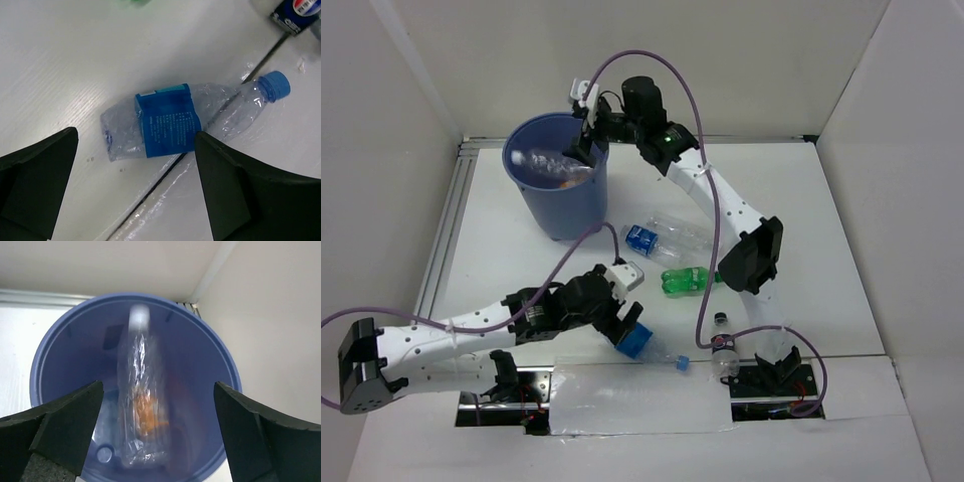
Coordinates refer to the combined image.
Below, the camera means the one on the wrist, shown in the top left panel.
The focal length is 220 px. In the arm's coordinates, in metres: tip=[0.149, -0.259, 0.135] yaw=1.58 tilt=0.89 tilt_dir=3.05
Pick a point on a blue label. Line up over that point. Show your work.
Blue label: at (168, 120)
Where the gripper would land: (127, 123)
Error right in the image: about 0.040 m
Error up in the image: about 0.007 m
Image right, in the arm's axes = (cos(yaw), sin(yaw)) = (cos(1.58), sin(1.58)) = (-0.009, 1.000)
Image up, in the arm's axes = (-sin(yaw), cos(yaw)) = (-1.000, -0.009)
Move = error right * image right + error up * image up = 0.040 * (-0.009, 1.000) + 0.007 * (-1.000, -0.009) = (-0.007, 0.040) m
Goal = tip + move = (0.149, -0.259) + (-0.007, 0.040) = (0.142, -0.219) m
Distance to move = sqrt((-0.007)^2 + 0.040^2) = 0.041 m
Lined up before the move (within 0.02 m)? 0.041 >= 0.02, so no
